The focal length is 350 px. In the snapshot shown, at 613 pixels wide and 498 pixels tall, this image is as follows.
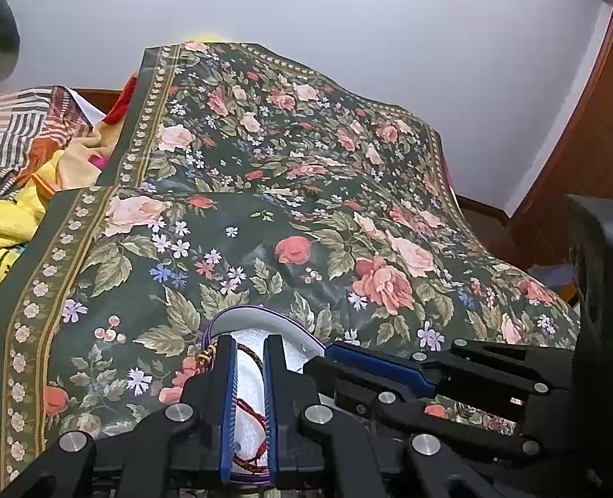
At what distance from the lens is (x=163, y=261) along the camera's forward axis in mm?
227

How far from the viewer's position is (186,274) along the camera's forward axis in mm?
228

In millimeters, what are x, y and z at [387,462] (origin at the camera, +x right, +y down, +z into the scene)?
(20, 47, 66)

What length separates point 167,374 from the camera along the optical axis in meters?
0.174

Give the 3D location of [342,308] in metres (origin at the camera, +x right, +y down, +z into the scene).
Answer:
(0.026, 0.042, 0.248)

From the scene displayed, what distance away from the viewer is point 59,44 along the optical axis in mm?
972

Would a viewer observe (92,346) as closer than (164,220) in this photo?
Yes

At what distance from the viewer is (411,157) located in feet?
2.541

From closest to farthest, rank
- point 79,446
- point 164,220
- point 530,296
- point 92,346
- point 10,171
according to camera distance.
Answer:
1. point 79,446
2. point 92,346
3. point 164,220
4. point 530,296
5. point 10,171

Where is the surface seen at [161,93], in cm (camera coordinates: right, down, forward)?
(-22.5, -25.4, 48.2)

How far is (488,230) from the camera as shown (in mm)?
2058

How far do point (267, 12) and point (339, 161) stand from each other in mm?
1005

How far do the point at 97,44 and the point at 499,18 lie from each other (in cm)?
188.2

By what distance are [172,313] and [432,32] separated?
1.670m

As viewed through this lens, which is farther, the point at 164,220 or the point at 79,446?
the point at 164,220

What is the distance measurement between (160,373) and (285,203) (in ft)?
0.680

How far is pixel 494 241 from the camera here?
199.8 centimetres

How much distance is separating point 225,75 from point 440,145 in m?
0.588

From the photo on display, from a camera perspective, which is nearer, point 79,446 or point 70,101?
point 79,446

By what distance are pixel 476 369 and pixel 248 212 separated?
0.695 ft

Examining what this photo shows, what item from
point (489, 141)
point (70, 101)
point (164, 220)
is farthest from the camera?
point (489, 141)

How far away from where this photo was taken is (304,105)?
2.252 ft

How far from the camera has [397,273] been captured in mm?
292
